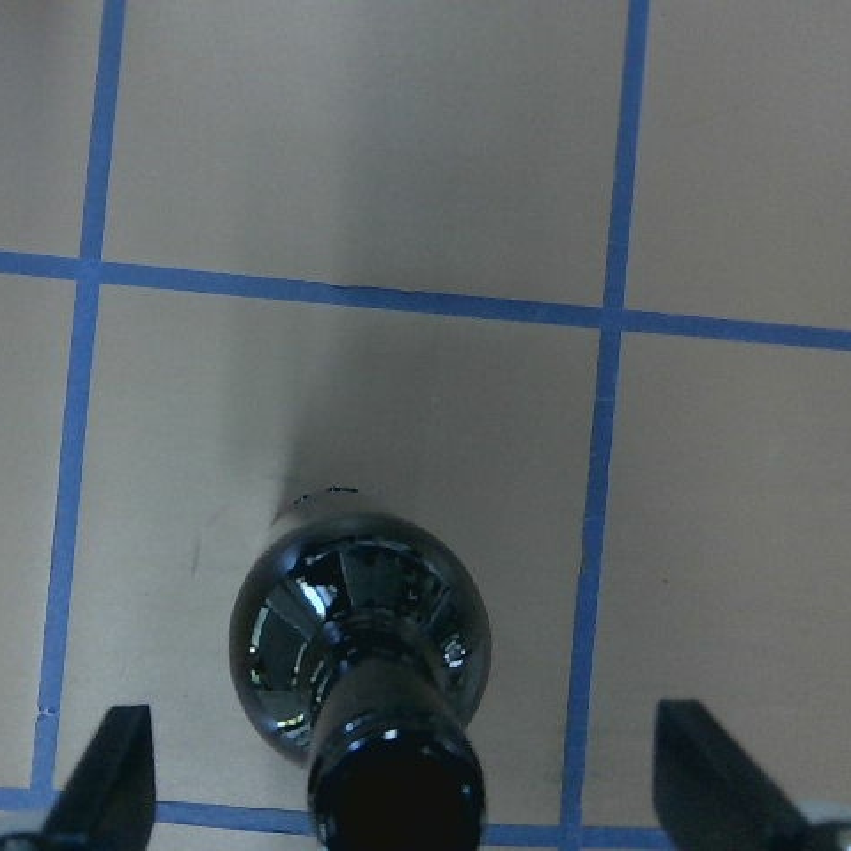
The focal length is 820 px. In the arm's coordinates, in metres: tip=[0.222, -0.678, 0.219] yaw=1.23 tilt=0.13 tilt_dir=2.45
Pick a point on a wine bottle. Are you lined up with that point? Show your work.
Wine bottle: at (357, 612)
Spot straight below the gripper: (397, 722)
Gap right in the image ≈ -0.004 m
Gap up in the image ≈ 0.012 m
Image right, in the arm's axes = (cos(yaw), sin(yaw)) = (cos(1.23), sin(1.23)) = (0.334, 0.942)
Image up, in the arm's axes = (-sin(yaw), cos(yaw)) = (-0.942, 0.334)
Move = gap right * image right + gap up * image up = -0.004 * (0.334, 0.942) + 0.012 * (-0.942, 0.334) = (-0.013, 0.000) m
New position = tip + move = (0.222, -0.678) + (-0.013, 0.000) = (0.209, -0.678) m
Distance to move = sqrt((-0.013)^2 + 0.000^2) = 0.013 m
Lined up (within 0.02 m)? 0.013 < 0.02, so yes
